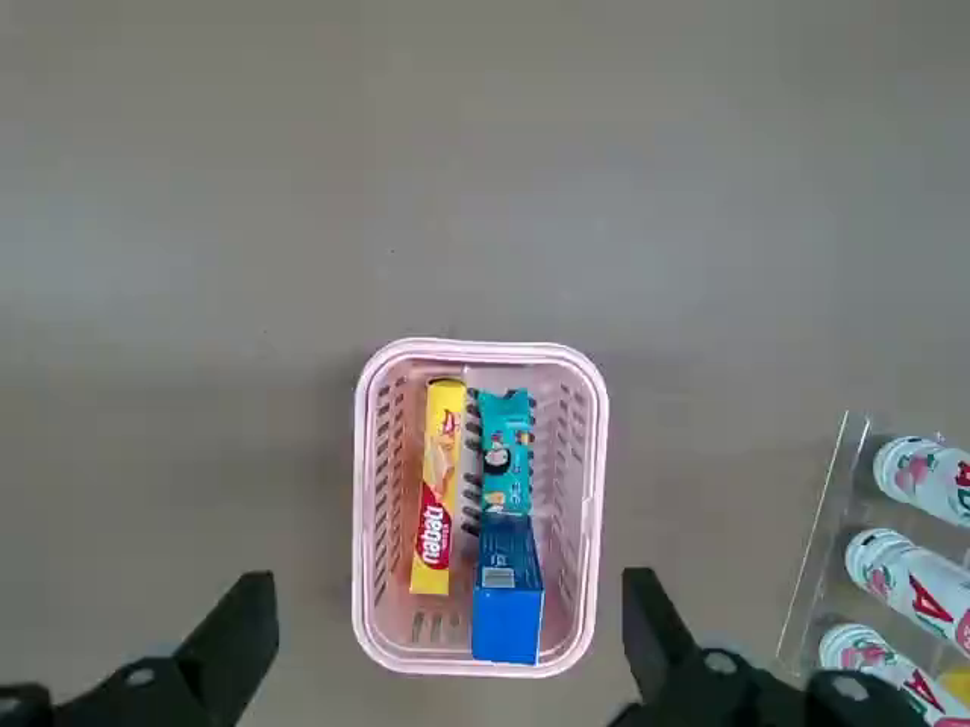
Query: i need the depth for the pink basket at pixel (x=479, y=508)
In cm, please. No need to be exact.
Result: 63 cm.
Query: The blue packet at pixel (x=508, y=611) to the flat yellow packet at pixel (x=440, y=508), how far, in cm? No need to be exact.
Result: 11 cm.
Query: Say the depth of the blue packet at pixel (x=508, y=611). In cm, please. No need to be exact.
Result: 45 cm.
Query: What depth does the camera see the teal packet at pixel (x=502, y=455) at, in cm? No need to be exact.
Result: 58 cm.
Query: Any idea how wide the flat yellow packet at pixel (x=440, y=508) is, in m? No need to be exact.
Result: 0.03 m.
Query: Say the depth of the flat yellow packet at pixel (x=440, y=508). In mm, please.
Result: 525 mm.
